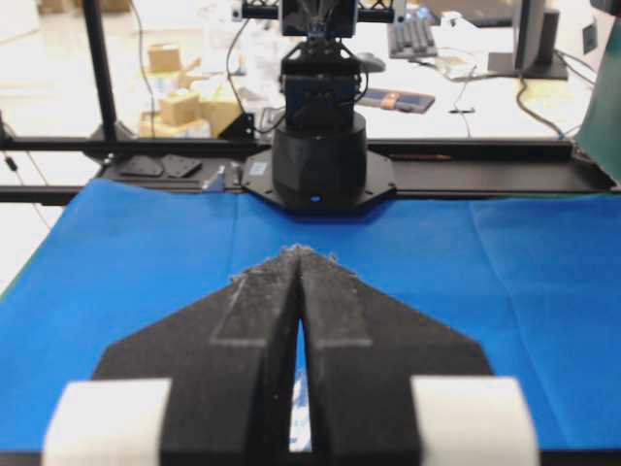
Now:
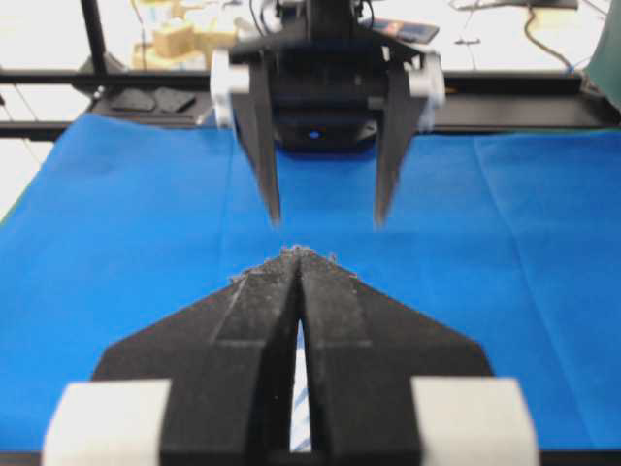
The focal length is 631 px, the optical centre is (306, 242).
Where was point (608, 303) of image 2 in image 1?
[604, 363]
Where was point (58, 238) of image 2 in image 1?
[66, 298]
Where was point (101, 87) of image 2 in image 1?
[111, 154]
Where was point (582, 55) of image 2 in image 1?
[572, 124]
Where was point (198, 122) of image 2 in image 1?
[204, 187]
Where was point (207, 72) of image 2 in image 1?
[211, 139]
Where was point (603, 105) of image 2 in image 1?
[593, 171]
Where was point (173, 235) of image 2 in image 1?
[177, 296]
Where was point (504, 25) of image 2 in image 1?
[497, 95]
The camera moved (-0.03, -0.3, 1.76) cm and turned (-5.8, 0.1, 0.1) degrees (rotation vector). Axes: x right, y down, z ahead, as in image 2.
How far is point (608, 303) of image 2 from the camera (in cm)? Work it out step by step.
In image 1: (604, 363)
Lens distortion: small
Corrected for the turn = (604, 363) rotated by (5.8, -0.1, -0.1) degrees = (599, 297)
Shift in x = 599 - 608 = -9 px, too small to triangulate
Depth: about 54.1 cm
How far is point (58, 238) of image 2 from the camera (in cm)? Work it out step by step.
In image 1: (66, 298)
Lens distortion: small
Corrected for the turn = (66, 298) rotated by (5.8, -0.1, -0.1) degrees = (66, 234)
Shift in x = 66 - 58 = 8 px, too small to triangulate
Depth: about 61.4 cm
